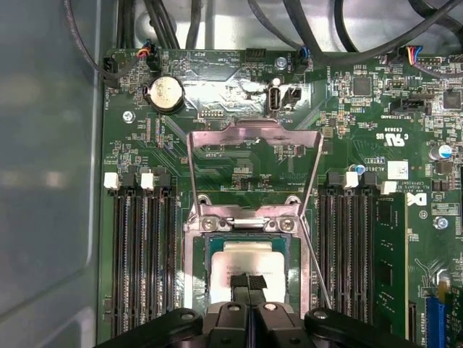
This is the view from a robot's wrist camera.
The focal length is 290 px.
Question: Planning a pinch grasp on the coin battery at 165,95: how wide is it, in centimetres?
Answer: Approximately 2.3 centimetres.

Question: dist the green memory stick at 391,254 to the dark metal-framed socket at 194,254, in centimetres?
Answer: I get 11.2 centimetres.

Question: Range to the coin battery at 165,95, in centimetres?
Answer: I'd say 17.4 centimetres.

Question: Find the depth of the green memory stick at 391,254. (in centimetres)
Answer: Somewhere near 15.5 centimetres.

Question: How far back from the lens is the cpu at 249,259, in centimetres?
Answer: The camera is 16.8 centimetres from the cpu at 249,259.

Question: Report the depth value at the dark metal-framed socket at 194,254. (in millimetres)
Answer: 174 millimetres, roughly.

